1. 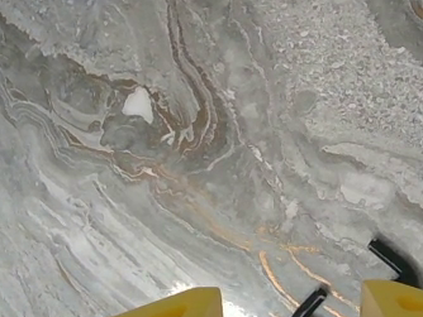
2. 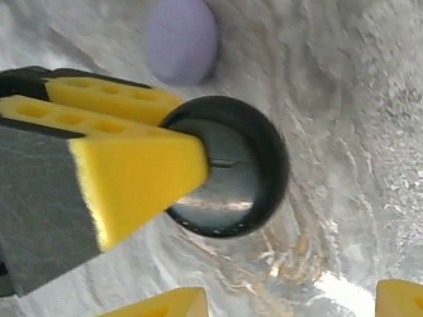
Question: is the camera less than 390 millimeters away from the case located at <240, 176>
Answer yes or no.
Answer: Yes.

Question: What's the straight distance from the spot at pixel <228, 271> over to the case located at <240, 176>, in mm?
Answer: 120 millimeters.

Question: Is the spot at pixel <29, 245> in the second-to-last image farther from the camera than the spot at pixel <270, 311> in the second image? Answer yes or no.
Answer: Yes.

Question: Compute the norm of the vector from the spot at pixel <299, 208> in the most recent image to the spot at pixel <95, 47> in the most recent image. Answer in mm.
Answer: 204 millimeters.

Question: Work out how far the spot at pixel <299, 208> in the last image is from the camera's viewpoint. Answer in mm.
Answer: 225 millimeters.

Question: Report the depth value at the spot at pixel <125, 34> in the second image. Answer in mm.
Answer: 325 millimeters.

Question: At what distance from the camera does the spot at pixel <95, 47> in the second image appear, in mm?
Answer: 355 millimeters.

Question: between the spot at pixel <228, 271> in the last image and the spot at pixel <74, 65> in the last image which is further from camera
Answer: The spot at pixel <74, 65> in the last image.

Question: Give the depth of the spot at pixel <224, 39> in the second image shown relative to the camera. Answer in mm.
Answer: 255 millimeters.

